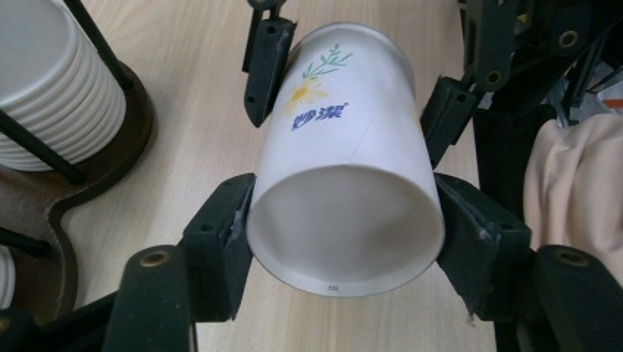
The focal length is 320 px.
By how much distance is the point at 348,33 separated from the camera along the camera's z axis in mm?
103

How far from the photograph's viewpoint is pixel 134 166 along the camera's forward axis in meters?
0.18

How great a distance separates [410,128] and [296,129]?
0.03 metres

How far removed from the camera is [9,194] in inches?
6.33

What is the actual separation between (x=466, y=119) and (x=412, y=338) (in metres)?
0.11

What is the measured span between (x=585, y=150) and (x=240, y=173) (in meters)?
0.26

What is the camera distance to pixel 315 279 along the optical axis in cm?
8.6

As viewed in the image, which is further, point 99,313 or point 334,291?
point 334,291

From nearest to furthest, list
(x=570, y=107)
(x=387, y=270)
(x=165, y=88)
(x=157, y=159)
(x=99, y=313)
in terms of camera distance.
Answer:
(x=99, y=313)
(x=387, y=270)
(x=157, y=159)
(x=165, y=88)
(x=570, y=107)

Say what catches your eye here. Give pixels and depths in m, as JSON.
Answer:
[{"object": "paper cup", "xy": [346, 191], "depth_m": 0.068}]

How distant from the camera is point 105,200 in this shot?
175 mm

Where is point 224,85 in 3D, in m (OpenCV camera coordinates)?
(-0.060, -0.062, 0.216)

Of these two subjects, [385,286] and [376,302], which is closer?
[385,286]

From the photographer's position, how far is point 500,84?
10.9 centimetres

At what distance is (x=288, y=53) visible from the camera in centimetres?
12.1

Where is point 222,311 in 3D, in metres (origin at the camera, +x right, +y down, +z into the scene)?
(-0.020, 0.030, 0.071)

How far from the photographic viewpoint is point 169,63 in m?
0.22

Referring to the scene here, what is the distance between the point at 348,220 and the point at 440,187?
0.093 ft
